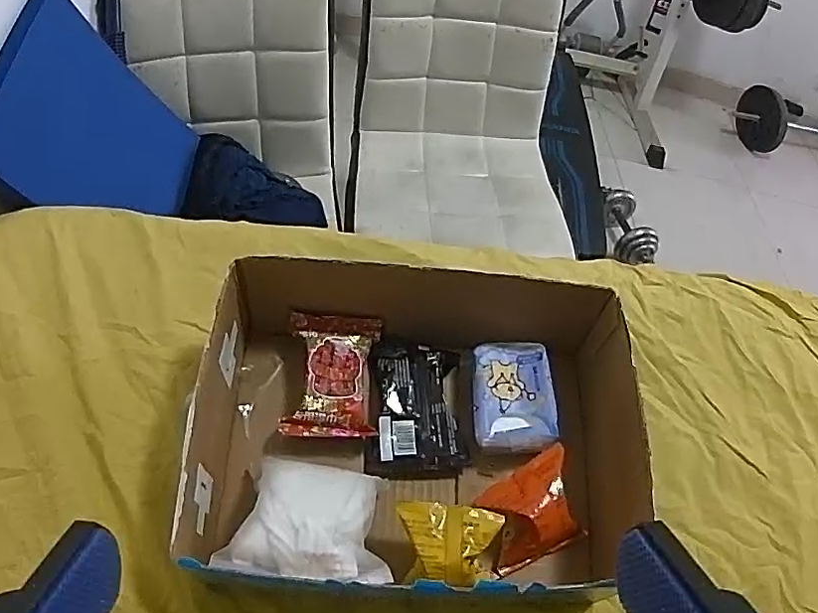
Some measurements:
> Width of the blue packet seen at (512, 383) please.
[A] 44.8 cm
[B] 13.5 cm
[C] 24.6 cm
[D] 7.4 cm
[D] 7.4 cm
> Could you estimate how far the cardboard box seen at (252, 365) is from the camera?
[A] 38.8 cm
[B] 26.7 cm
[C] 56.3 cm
[C] 56.3 cm
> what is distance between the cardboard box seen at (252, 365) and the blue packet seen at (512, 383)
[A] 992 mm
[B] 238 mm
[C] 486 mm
[B] 238 mm
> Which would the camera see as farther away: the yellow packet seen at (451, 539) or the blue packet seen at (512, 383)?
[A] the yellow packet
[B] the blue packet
[B] the blue packet
